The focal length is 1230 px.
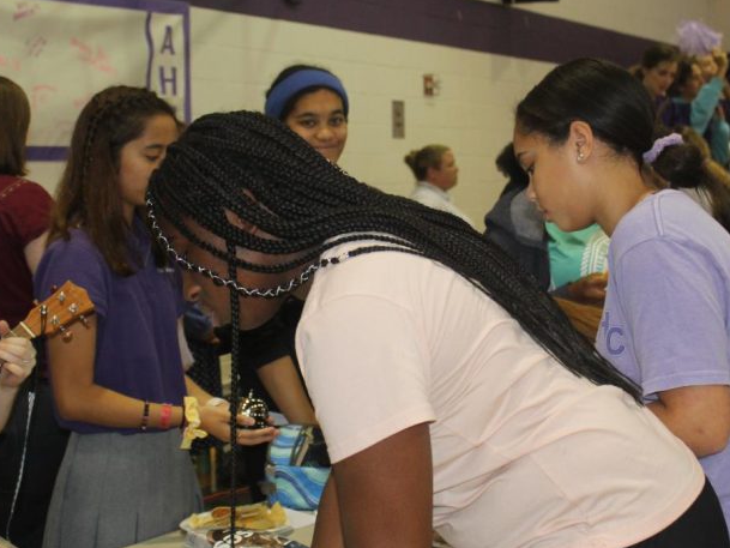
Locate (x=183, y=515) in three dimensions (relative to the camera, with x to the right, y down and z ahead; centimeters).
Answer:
(-41, 55, 279)

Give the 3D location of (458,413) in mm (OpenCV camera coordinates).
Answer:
(100, 149, 1316)

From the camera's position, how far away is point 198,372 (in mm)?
3948

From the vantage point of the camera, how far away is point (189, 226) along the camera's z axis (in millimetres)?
1436

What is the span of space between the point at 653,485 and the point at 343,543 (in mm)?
356

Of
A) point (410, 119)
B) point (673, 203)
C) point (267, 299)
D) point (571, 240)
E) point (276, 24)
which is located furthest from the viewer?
point (410, 119)

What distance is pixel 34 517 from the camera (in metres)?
3.26

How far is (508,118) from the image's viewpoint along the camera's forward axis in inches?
336

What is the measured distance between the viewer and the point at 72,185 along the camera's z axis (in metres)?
2.83

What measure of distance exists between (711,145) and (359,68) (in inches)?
103

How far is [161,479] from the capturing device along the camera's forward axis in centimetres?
276

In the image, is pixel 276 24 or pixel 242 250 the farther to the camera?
pixel 276 24

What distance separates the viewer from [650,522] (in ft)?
4.51

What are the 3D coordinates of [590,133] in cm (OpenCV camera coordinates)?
(36, -22, 196)

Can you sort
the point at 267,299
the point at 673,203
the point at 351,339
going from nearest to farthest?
the point at 351,339 < the point at 267,299 < the point at 673,203

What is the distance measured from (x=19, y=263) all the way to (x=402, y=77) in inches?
152

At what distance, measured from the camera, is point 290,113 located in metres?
3.25

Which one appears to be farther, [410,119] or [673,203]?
[410,119]

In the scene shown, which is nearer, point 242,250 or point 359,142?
point 242,250

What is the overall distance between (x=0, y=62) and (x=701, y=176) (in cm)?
312

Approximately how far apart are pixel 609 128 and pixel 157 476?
4.44ft

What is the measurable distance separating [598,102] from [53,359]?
1.35 metres

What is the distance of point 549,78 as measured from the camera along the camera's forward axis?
6.76 ft
